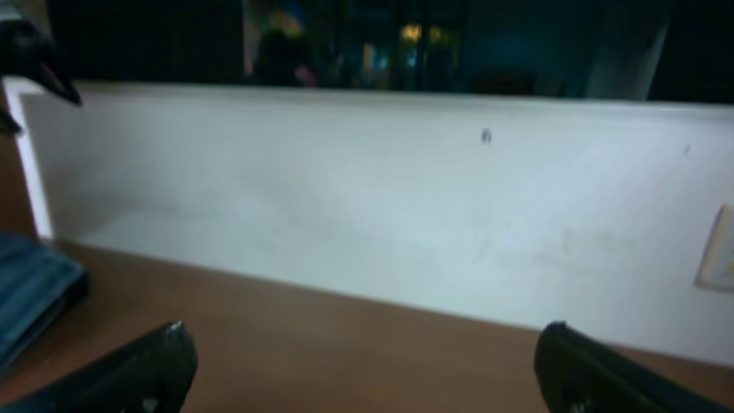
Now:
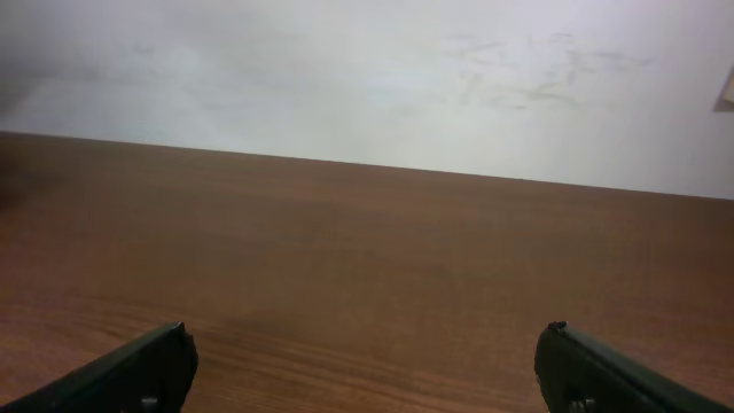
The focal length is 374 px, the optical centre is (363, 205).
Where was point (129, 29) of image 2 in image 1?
[205, 180]
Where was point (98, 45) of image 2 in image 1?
[178, 189]
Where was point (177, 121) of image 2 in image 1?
[231, 251]
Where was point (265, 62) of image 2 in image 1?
[311, 214]
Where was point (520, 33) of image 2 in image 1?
[522, 212]
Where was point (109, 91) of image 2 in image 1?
[180, 222]
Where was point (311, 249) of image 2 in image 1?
[342, 397]
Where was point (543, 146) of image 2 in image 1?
[547, 301]
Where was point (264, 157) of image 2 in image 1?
[302, 289]
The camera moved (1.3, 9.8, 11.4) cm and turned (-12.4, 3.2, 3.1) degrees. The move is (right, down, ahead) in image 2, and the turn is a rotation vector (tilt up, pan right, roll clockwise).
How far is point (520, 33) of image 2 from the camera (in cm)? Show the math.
Same point in image 1: (522, 212)
Lens distortion: small
Without the rotation = (522, 212) rotated by (12.4, -3.2, -3.1) degrees = (499, 123)
Parallax in y = 123 - 33 = 90 px
Pixels from centre = 123 - 205 = -82 px
Depth = (focal length × move down - pixels from centre × move ahead) / parallax = (374 × 9.8 - (-82) × 11.4) / 90 = (3665.2 - (-934.8)) / 90 = 4600 / 90 = 51.1 cm
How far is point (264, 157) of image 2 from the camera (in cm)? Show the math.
Same point in image 1: (302, 289)
Lens distortion: small
Without the rotation = (302, 289) rotated by (12.4, -3.2, -3.1) degrees = (285, 211)
Parallax in y = 211 - 157 = 54 px
Pixels from centre = 211 - 205 = 6 px
Depth = (focal length × move down - pixels from centre × move ahead) / parallax = (374 × 9.8 - 6 × 11.4) / 54 = (3665.2 - 68.4) / 54 = 3596.8 / 54 = 66.6 cm
